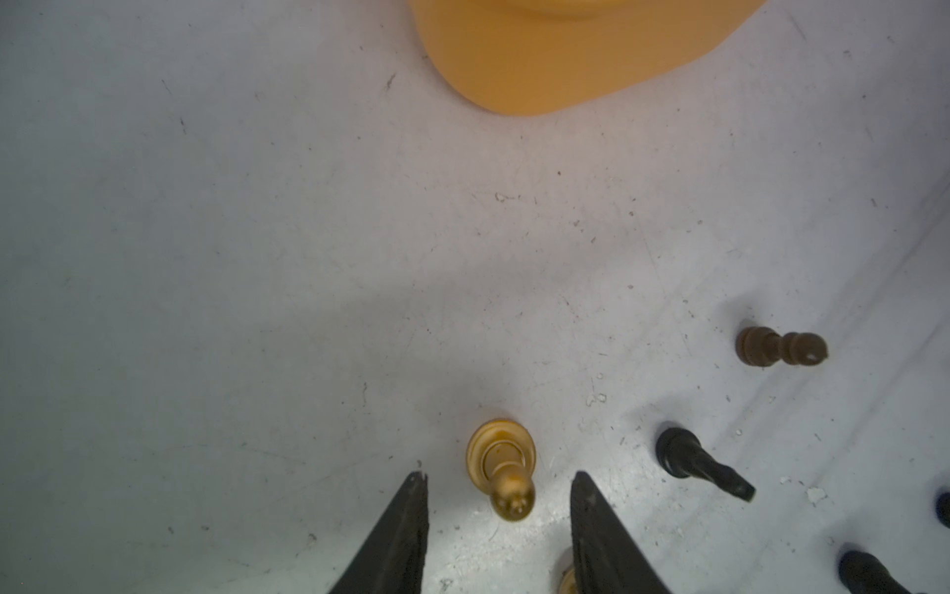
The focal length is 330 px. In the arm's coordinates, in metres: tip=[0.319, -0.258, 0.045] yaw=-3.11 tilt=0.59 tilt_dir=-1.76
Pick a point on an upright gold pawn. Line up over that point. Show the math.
Upright gold pawn: at (501, 456)
Spot straight below the gripper: (491, 487)
Offset right in the image ≈ 0.005 m
Offset up in the image ≈ 0.004 m
Image right, in the arm's axes = (cos(yaw), sin(yaw)) = (cos(-3.11), sin(-3.11)) = (-1.000, -0.032)
Image up, in the arm's axes = (-sin(yaw), cos(yaw)) = (0.032, -1.000)
Move = offset right * image right + offset up * image up = 0.005 * (-1.000, -0.032) + 0.004 * (0.032, -1.000) = (-0.005, -0.004) m
Target = tip + move = (0.319, -0.258) + (-0.005, -0.004) = (0.314, -0.262) m
Distance to move = sqrt((-0.005)^2 + (-0.004)^2) = 0.006 m
Lined up already (within 0.02 m)? 0.006 < 0.02, so yes
